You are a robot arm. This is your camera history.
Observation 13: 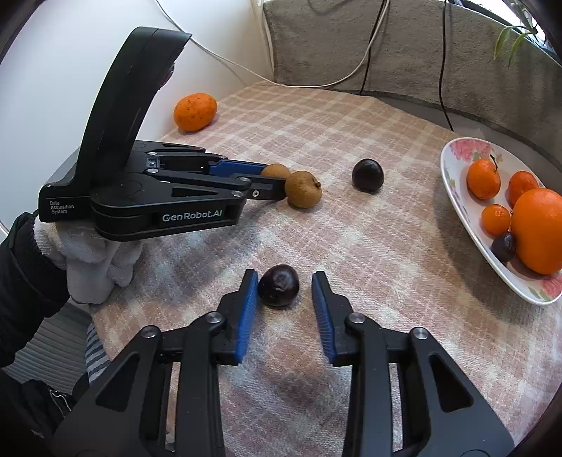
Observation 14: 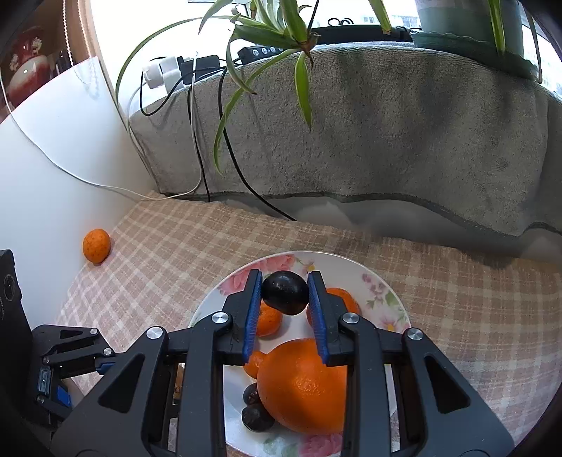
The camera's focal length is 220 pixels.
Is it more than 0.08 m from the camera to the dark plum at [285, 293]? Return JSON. {"result": true}
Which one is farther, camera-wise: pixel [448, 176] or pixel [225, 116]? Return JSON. {"result": "pixel [448, 176]"}
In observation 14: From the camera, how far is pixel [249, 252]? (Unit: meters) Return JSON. {"result_m": 0.257}
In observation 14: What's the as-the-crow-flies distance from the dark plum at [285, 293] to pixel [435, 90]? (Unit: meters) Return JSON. {"result_m": 0.186}
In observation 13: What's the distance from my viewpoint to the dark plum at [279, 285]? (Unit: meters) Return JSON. {"result_m": 0.110}
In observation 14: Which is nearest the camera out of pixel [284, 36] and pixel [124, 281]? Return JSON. {"result": "pixel [284, 36]"}
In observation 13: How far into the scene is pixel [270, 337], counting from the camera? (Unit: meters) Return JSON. {"result_m": 0.111}
